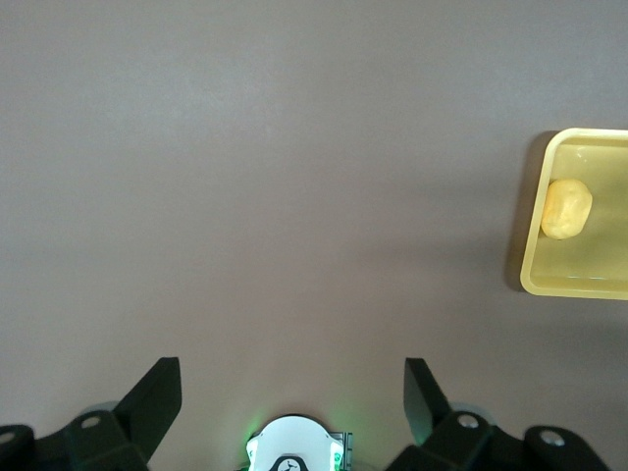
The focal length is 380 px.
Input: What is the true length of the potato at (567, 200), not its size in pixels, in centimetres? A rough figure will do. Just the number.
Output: 9
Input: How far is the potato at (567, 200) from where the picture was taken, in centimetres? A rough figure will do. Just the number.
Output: 56
